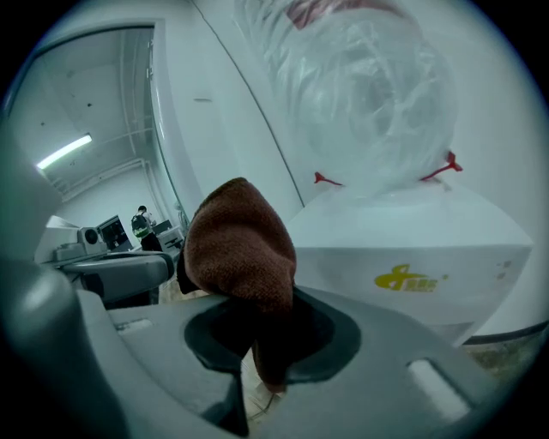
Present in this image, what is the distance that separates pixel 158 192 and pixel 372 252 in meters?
4.601

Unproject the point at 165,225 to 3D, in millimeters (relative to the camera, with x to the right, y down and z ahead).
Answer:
(-2991, 146, 2917)

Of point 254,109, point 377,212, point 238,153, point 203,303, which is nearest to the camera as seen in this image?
point 203,303

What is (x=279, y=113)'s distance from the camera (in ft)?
1.104

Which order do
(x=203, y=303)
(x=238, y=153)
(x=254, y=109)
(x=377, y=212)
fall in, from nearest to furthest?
1. (x=203, y=303)
2. (x=377, y=212)
3. (x=254, y=109)
4. (x=238, y=153)

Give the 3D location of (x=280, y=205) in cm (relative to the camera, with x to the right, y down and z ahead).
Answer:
(2.5, -6.1, 51.8)

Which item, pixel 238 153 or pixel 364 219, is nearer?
pixel 364 219

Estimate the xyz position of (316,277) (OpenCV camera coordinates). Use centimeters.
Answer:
(4.1, 5.7, 12.0)

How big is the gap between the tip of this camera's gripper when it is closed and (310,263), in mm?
44

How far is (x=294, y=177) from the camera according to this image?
1.357 ft

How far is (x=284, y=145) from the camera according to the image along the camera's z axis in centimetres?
38.0

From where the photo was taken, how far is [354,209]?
123mm

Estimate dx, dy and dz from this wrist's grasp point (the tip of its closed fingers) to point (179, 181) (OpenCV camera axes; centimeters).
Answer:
(-35.9, -20.5, 31.6)

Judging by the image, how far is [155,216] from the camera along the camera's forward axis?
2.959 meters

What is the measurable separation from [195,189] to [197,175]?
6.1 cm

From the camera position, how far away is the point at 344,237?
0.102 meters

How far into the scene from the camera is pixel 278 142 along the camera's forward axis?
0.389 metres

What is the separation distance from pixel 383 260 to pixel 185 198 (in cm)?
57.1

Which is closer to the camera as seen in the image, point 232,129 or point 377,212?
point 377,212

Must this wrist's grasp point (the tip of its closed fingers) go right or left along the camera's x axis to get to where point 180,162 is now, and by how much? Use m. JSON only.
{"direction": "left", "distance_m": 0.362}

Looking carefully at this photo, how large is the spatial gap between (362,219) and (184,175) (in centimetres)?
57.0

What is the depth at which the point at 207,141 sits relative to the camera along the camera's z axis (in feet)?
1.550

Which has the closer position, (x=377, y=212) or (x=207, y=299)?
(x=207, y=299)

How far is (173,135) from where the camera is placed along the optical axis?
38.4 centimetres

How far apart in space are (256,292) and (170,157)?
0.581 metres

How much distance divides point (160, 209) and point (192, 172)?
397.3 centimetres

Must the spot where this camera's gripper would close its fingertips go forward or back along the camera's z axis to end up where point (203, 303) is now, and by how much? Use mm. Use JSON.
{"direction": "back", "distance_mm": 43}
